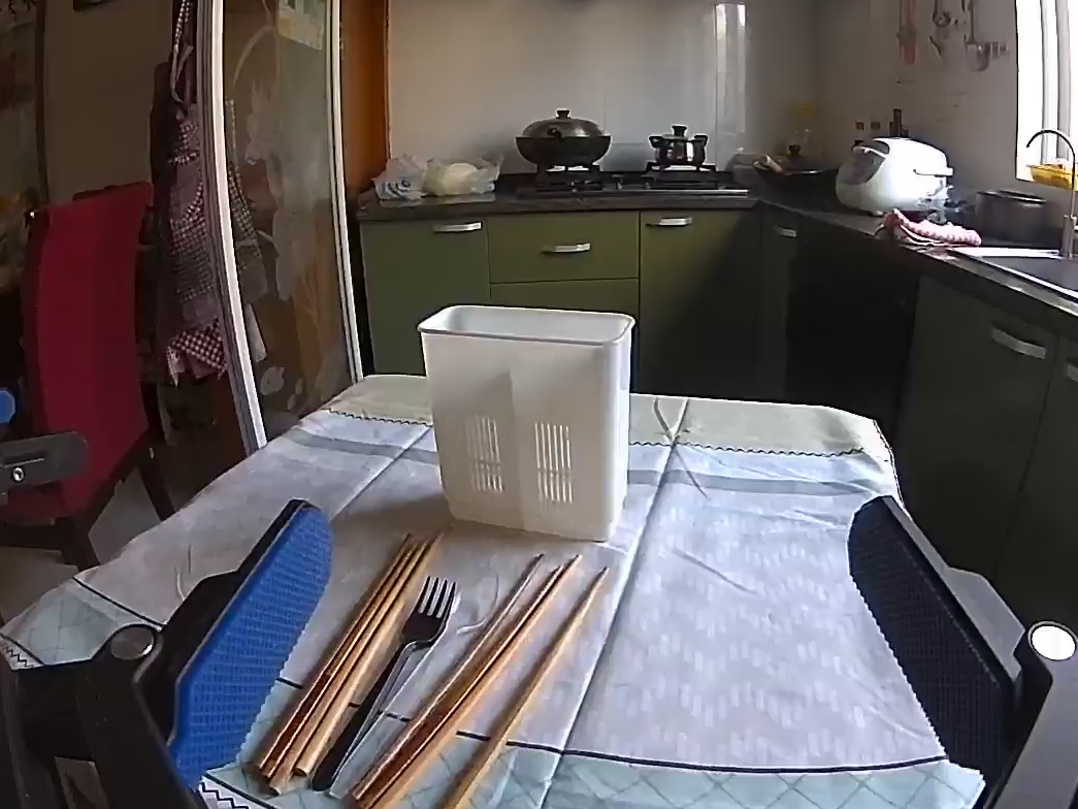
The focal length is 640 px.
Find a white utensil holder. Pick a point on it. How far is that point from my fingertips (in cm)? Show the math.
Where the fingertips would meet: pixel (586, 510), depth ≈ 12.9 cm
White utensil holder: pixel (529, 423), depth ≈ 42.8 cm
Ahead = object depth - fingertip depth = 42.8 - 12.9 = 29.9 cm
Right of the fingertips ≈ -3.6 cm
Down from the fingertips ≈ 2.4 cm
Distance = √(ahead² + right² + down²) = √(29.9² + (-3.6)² + 2.4²) = 30.2 cm
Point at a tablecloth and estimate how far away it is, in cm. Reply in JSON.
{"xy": [742, 645], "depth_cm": 34.1}
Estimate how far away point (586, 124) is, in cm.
205.0
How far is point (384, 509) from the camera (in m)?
0.49
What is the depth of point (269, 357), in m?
1.22
